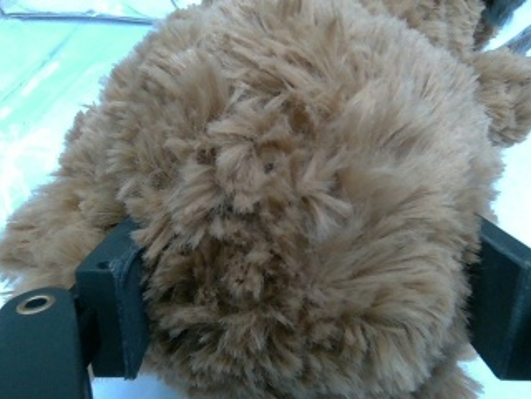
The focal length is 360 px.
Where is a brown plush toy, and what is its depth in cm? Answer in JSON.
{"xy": [289, 137], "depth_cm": 7.0}
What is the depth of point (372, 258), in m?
0.070
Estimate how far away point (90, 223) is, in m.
0.088
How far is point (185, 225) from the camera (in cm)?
6.9
